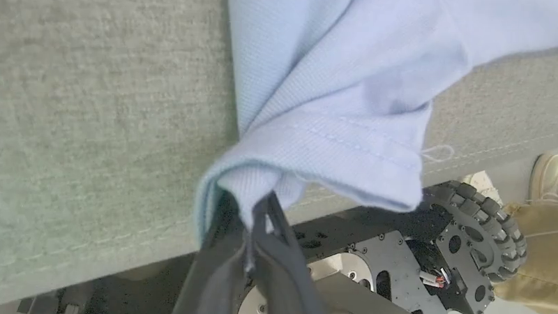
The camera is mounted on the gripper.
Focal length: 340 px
[request] Guess how far pixel (387, 3) is from the lens. Round it. Answer in a sentence.
[reply] It's 12 centimeters away.
[request] please estimate depth for pixel (27, 88)
Round it. Answer in a sentence.
[reply] Pixel (27, 88) sits about 8 centimeters away.
[request] Determine the additional camera distance of pixel (420, 286) over pixel (245, 42). Round it. Answer in a sentence.
[reply] I'd say 37 centimeters.
[request] Please determine how far apart pixel (420, 286) and pixel (51, 265) are. Round it. Tell me briefly.
[reply] Straight line: 48 centimeters.
[request] Give the depth of pixel (51, 265) relative to the camera. Round it. Tell me briefly.
[reply] Estimated at 10 centimeters.
[request] Find the distance between pixel (245, 42) and pixel (224, 109). Round it. Tell me briefly.
[reply] Roughly 2 centimeters in a straight line.
